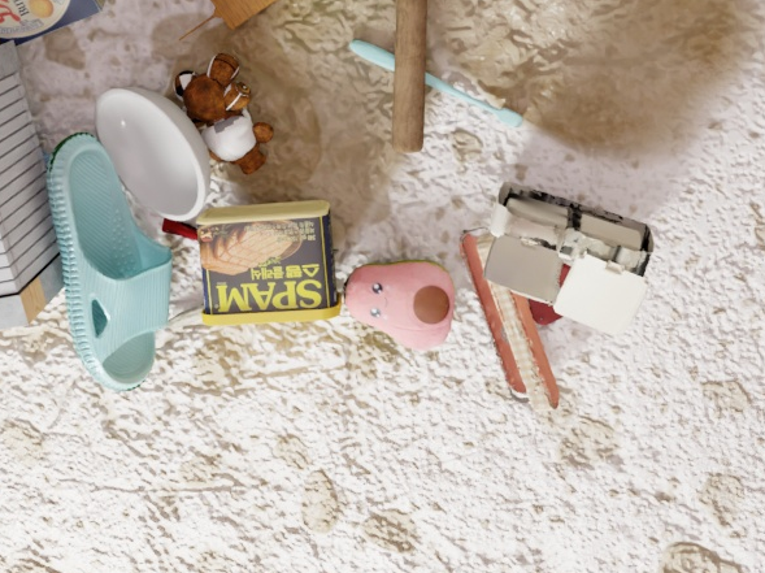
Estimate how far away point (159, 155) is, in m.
1.149
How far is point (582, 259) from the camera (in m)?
1.027
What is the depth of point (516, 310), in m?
1.129
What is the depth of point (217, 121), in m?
1.135
